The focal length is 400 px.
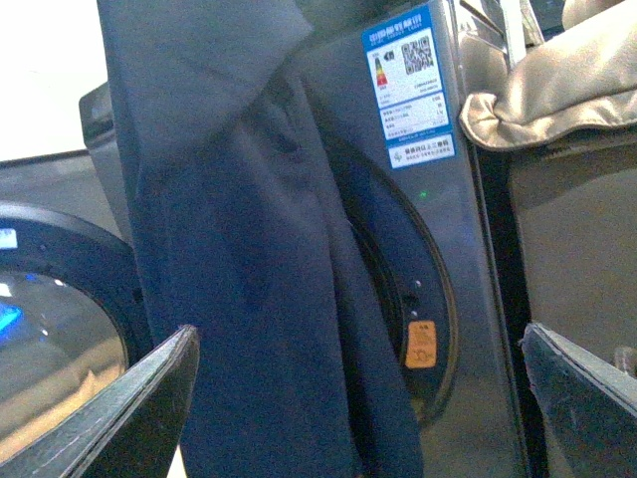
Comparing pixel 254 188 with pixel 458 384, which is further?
pixel 458 384

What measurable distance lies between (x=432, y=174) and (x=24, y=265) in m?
0.539

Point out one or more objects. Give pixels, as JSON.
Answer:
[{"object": "hanging clothes", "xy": [250, 250]}]

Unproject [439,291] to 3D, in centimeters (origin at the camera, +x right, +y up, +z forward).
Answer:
(12.7, -5.0, 41.6)

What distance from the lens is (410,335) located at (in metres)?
0.455

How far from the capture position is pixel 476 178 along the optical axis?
1.181 feet

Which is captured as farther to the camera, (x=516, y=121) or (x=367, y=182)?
(x=367, y=182)

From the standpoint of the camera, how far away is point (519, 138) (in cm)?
31.8

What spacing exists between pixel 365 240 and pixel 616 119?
0.243 metres

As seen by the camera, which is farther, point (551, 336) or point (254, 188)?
point (254, 188)

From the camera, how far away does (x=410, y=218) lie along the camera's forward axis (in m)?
0.404

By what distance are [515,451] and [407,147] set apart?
0.351 meters

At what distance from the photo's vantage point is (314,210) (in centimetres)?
30.1

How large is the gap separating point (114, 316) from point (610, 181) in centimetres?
61.1

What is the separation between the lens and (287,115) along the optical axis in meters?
0.298

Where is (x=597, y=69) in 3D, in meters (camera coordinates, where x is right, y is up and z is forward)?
(0.216, 0.135, 0.304)

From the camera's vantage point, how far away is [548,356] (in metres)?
0.087

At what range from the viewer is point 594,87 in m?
0.303
